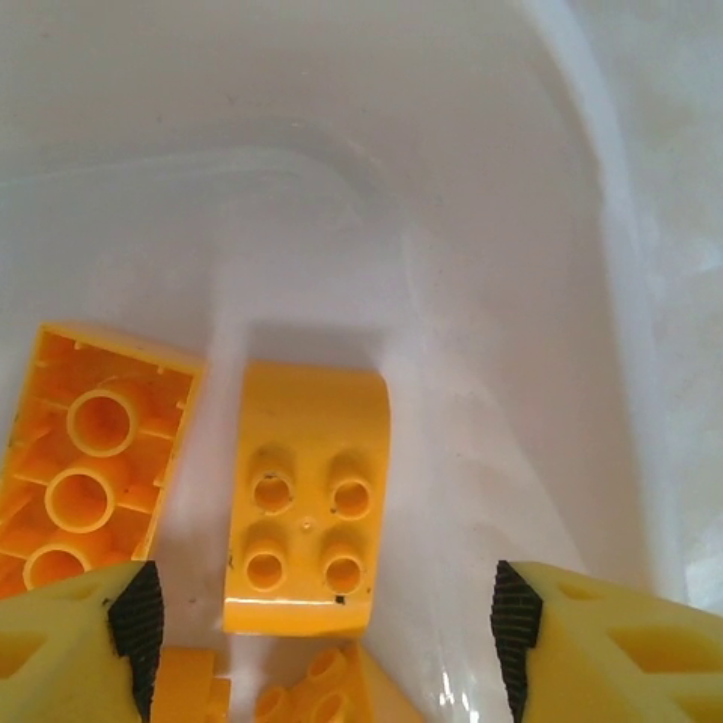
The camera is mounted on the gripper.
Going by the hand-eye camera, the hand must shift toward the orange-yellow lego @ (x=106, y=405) up.
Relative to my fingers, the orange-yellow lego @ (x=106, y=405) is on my left.
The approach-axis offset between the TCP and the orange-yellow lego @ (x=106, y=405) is 34 millimeters.
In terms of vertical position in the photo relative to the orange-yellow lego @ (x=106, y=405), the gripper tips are further down.
